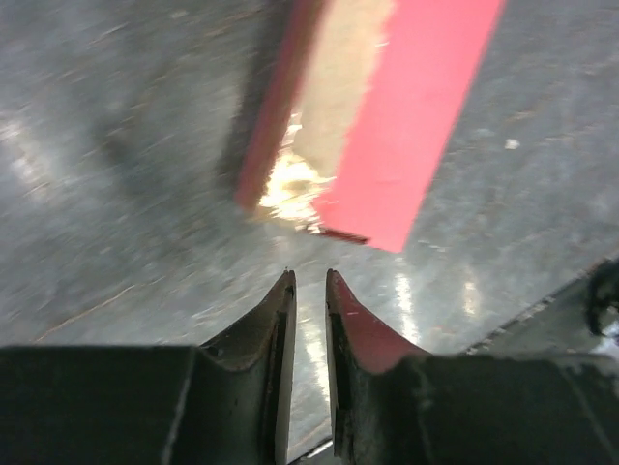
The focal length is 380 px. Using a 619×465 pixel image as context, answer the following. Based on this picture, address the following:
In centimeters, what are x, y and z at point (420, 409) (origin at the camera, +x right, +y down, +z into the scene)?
(1.0, 1.6, 3.5)

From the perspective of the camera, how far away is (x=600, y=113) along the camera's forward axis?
0.265 metres

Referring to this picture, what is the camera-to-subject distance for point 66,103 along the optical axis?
0.418 feet

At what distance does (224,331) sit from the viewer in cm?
9.0

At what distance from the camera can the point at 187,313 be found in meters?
0.174

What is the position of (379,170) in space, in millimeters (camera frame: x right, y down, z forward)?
(28, -27, 163)

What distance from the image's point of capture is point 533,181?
10.12 inches

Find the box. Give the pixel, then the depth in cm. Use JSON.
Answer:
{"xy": [406, 116], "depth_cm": 16.0}

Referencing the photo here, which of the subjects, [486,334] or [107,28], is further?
[486,334]

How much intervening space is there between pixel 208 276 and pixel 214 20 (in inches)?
4.11

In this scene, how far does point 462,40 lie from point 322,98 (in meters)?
0.071

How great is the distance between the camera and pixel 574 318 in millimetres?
352

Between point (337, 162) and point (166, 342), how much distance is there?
11.3 centimetres

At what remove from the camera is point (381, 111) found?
0.504 ft

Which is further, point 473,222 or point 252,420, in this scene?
point 473,222

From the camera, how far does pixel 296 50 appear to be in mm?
137

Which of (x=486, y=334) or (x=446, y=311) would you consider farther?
(x=486, y=334)

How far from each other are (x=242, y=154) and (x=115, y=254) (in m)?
0.065
